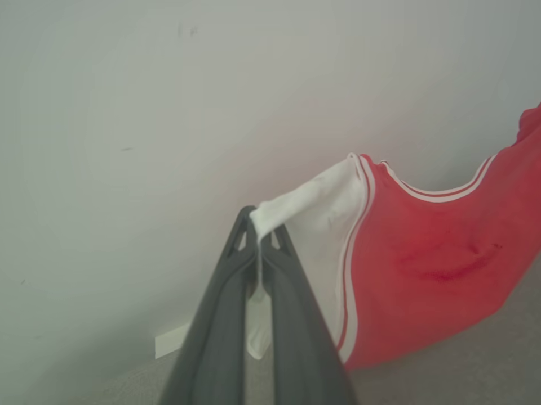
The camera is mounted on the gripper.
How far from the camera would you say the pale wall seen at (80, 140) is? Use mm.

about 298 mm

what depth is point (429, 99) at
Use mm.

about 366 mm

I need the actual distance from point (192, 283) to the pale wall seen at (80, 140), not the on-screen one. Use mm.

about 263 mm

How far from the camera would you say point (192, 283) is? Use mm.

about 446 mm

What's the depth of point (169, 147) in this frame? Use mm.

about 324 mm

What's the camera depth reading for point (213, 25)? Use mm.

about 267 mm

